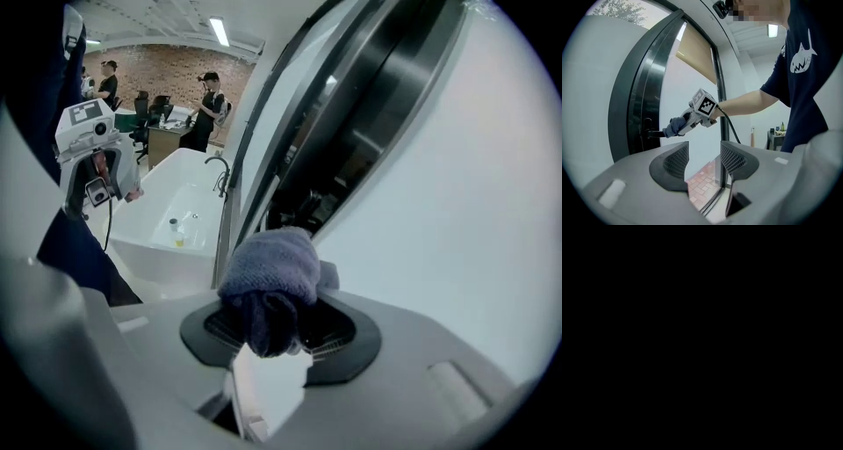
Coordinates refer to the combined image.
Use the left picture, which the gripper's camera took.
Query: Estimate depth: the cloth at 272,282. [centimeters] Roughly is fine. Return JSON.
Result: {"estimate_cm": 7}
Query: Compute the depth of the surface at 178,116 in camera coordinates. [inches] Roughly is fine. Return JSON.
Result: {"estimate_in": 89}
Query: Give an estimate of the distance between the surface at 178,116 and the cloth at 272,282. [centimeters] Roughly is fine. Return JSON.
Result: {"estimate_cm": 418}
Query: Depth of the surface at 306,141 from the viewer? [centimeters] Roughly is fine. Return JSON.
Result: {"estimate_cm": 14}
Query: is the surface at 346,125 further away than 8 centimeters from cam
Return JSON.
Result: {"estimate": true}
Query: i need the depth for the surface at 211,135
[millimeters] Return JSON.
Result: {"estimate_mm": 1818}
